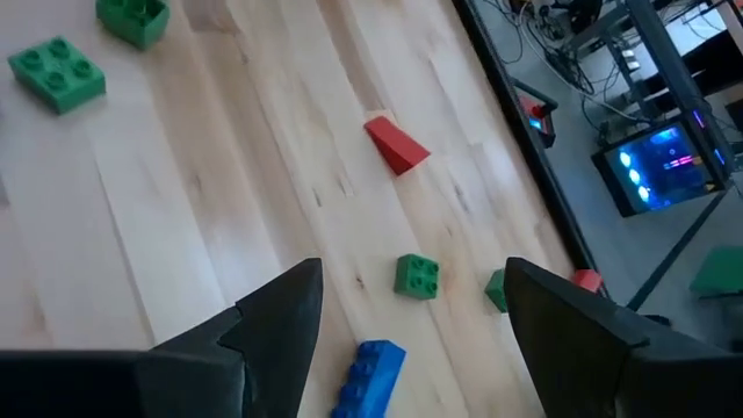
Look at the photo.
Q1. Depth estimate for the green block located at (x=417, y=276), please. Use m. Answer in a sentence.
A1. In camera coordinates, the green block located at (x=417, y=276) has a depth of 0.316 m.

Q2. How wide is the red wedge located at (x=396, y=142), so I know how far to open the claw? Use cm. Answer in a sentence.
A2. The red wedge located at (x=396, y=142) is roughly 3.4 cm across.

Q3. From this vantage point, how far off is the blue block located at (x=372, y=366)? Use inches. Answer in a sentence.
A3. The blue block located at (x=372, y=366) lies at roughly 10.4 in from the camera.

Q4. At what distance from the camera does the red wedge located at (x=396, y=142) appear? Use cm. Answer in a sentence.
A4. The red wedge located at (x=396, y=142) is at a depth of 36.1 cm.

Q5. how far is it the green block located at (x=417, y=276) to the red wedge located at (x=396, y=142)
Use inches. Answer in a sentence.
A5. The vector from the green block located at (x=417, y=276) to the red wedge located at (x=396, y=142) has a length of 5.1 in.

